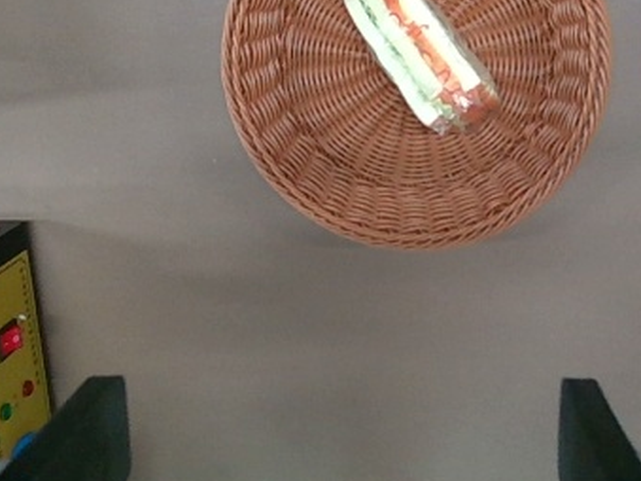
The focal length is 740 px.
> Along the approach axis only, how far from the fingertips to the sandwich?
35.8 cm
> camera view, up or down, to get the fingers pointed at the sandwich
Up
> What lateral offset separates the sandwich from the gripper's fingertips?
2.4 cm to the right
